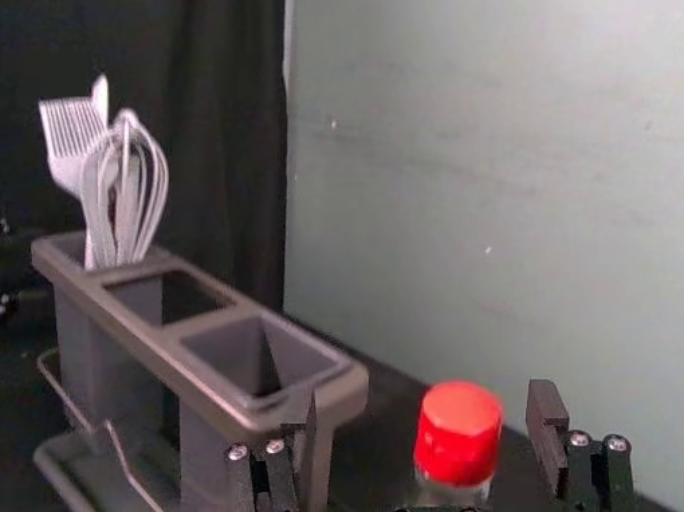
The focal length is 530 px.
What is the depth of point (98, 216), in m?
0.302
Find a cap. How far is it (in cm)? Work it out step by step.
Location: (456, 451)
Edge pixels: (450, 483), (467, 383)
Apparent span = √((467 - 450)² + (483 - 383)²) = 101 px
Actual span ≈ 3.5 cm
Distance = focal length · actual span / apparent span = 530 · 3.5 / 101 = 18.4 cm
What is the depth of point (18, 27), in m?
0.726
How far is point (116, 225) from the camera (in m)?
0.314
